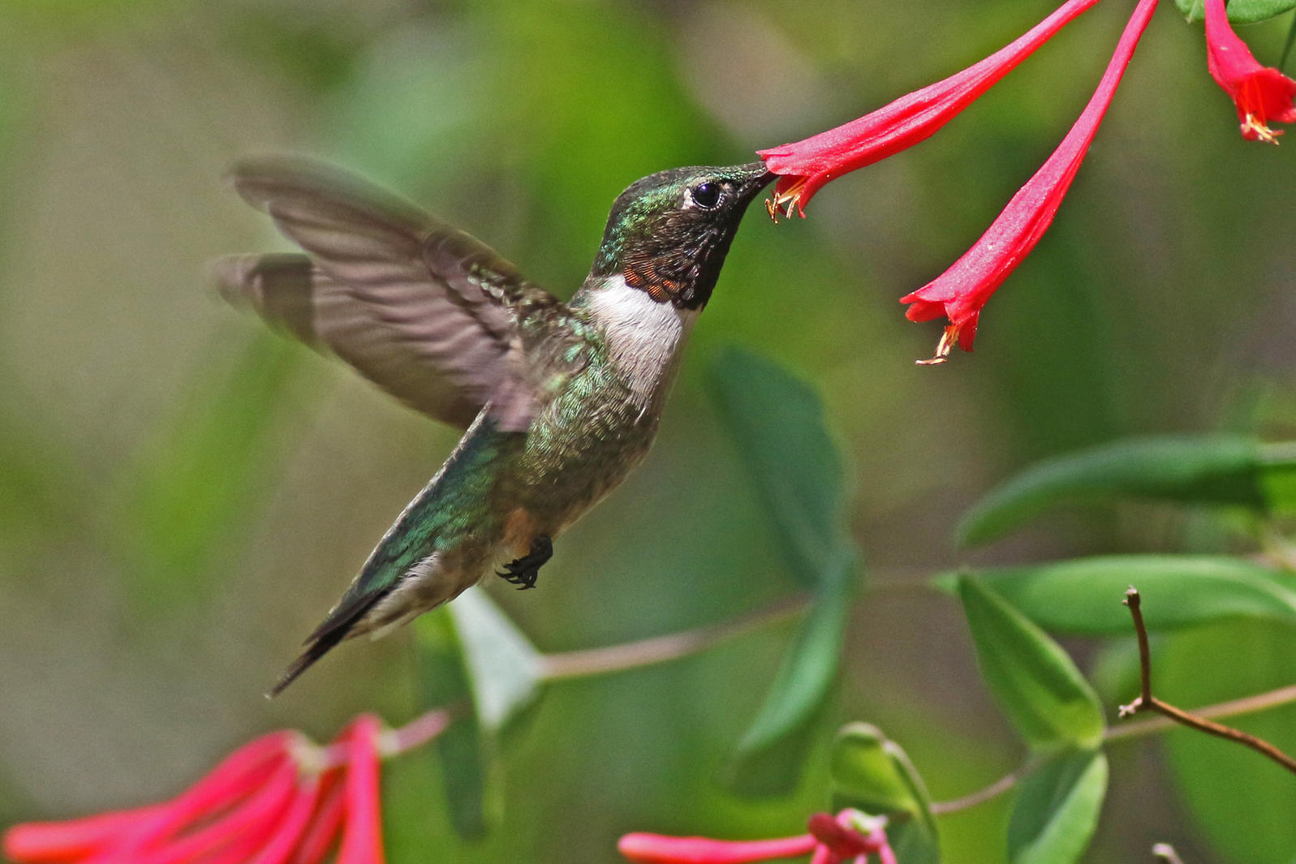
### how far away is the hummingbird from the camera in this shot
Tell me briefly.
In this image, the depth of the hummingbird is roughly 22.9 centimeters.

